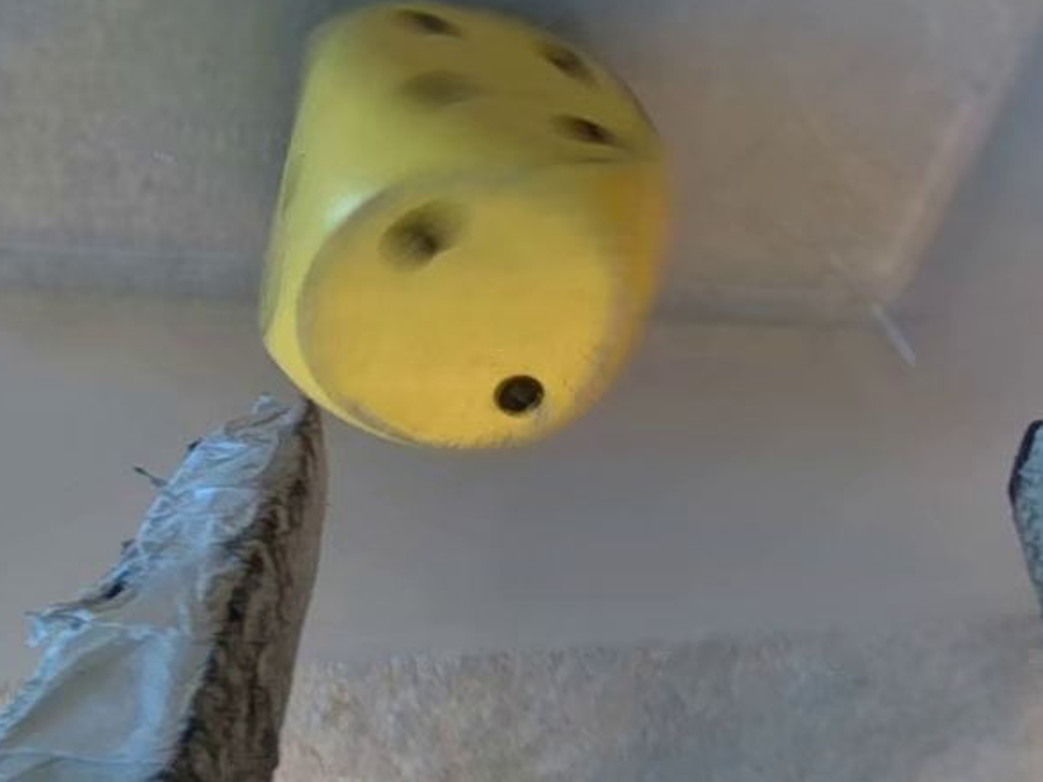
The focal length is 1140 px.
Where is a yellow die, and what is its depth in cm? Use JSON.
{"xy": [465, 220], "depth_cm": 14.3}
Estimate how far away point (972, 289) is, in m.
0.238
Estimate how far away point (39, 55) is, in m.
0.165
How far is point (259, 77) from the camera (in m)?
0.177
